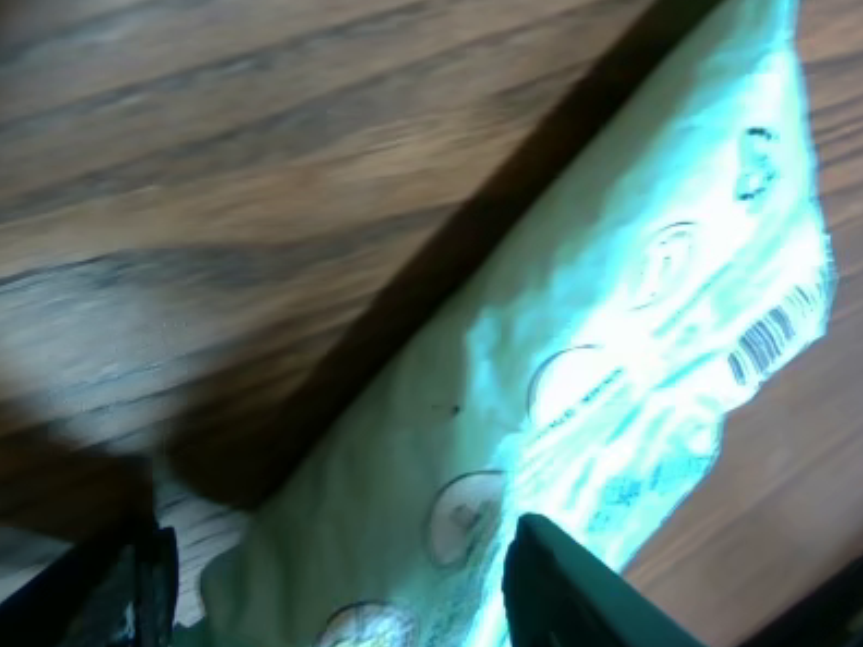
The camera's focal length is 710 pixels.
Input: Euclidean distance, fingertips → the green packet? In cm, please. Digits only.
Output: 4
